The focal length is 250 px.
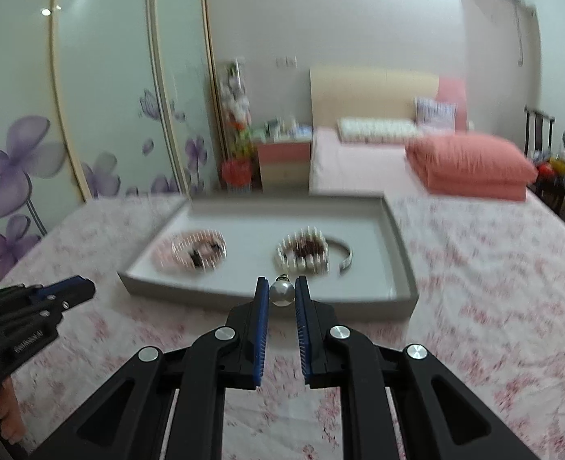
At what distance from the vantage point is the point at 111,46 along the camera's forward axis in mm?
797

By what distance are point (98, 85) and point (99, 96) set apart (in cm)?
5.7

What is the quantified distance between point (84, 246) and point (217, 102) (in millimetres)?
2103

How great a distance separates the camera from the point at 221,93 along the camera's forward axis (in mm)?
1865

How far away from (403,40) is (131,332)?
98.32 inches

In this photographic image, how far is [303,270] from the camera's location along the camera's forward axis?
27.9 centimetres

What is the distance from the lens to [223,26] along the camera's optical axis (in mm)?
1672

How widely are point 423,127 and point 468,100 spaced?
741 mm

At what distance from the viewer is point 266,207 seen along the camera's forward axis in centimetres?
39.5

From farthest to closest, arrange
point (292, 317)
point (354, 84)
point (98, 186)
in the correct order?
point (354, 84), point (98, 186), point (292, 317)

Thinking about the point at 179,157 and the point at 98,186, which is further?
the point at 179,157

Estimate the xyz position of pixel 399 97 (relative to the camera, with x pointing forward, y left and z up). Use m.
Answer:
(1.772, -1.006, 1.130)

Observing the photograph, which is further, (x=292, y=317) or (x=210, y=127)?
(x=210, y=127)

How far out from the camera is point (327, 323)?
8.3 cm

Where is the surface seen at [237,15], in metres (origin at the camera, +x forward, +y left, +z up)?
(1.601, 0.407, 1.902)

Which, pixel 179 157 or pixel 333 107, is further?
pixel 333 107

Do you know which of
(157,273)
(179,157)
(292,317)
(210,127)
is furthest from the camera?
(210,127)

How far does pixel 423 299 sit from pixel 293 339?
14.1 centimetres

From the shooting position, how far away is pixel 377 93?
179.6 cm

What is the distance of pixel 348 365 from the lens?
6.1cm

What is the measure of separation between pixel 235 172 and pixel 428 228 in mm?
1828

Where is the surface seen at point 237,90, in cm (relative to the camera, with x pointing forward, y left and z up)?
(184.6, 38.0, 115.7)

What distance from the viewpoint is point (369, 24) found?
151.0 centimetres
